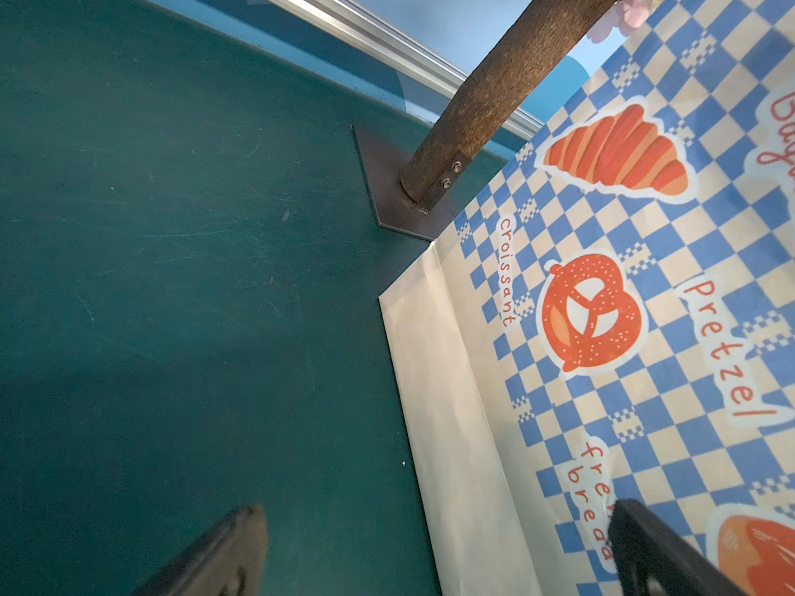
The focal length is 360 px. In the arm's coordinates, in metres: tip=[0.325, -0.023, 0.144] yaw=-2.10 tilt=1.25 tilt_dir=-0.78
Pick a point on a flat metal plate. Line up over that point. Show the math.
Flat metal plate: at (384, 189)
Going straight down, the gripper lands at: (281, 555)
Offset right in the image ≈ 0.021 m
Offset up in the image ≈ 0.299 m
Image right, in the arm's axes = (cos(yaw), sin(yaw)) = (cos(-2.10), sin(-2.10)) = (-0.505, -0.863)
Image up, in the arm's axes = (-sin(yaw), cos(yaw)) = (0.863, -0.505)
Move = offset right × image right + offset up × image up = 0.021 × (-0.505, -0.863) + 0.299 × (0.863, -0.505) = (0.247, -0.169) m
New position = tip + move = (0.325, -0.023) + (0.247, -0.169) = (0.572, -0.192) m
Length of the move = √(0.247² + (-0.169)²) = 0.299 m
Already lined up (within 0.02 m)? 0.299 ≥ 0.02, so no
